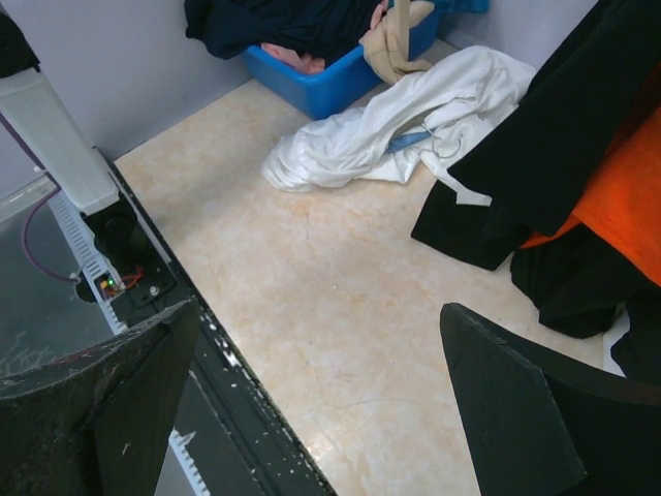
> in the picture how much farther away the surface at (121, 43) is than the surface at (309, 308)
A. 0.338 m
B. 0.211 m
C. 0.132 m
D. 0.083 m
C
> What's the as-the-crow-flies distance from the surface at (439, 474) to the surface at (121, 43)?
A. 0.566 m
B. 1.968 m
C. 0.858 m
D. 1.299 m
C
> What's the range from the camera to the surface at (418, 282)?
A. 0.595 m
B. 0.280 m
A
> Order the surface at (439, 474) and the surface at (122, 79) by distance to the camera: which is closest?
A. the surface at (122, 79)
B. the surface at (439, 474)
B
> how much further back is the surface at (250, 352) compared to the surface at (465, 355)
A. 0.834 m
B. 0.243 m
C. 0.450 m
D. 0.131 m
C
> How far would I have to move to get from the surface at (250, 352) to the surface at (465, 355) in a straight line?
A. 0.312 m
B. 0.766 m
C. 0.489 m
C
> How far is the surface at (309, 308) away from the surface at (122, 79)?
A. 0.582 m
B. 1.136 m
A
